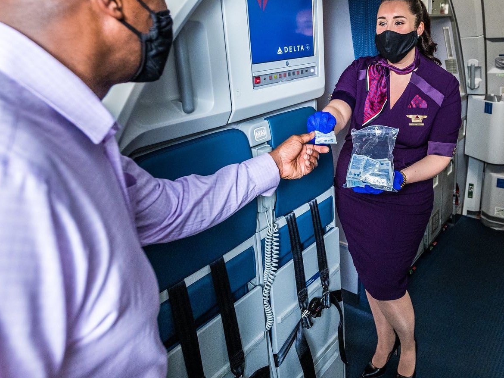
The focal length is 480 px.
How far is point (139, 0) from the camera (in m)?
0.809
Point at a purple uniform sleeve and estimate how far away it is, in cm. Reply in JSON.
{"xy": [446, 124], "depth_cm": 160.4}
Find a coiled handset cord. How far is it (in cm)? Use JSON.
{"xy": [271, 267], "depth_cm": 138.4}
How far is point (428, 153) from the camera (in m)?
1.615
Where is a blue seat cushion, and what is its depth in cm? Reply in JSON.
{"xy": [216, 235], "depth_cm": 123.0}
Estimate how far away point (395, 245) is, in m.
1.661
